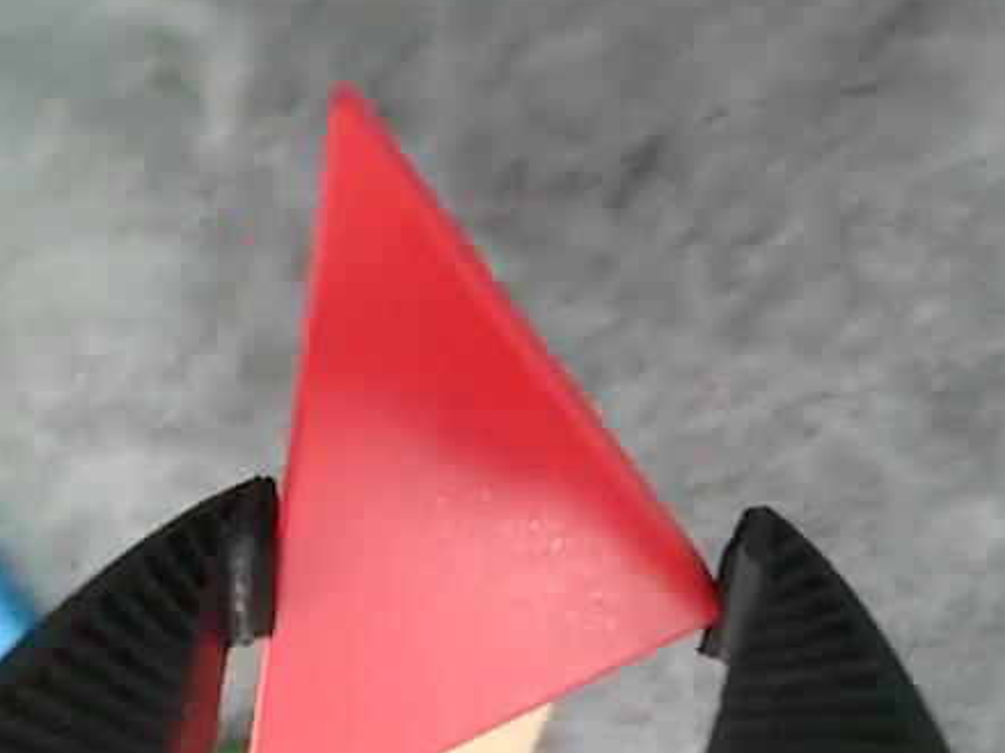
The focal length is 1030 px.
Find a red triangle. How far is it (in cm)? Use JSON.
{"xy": [479, 550], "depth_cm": 11.2}
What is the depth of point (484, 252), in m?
0.14
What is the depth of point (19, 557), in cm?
17.2
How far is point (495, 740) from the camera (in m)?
0.18
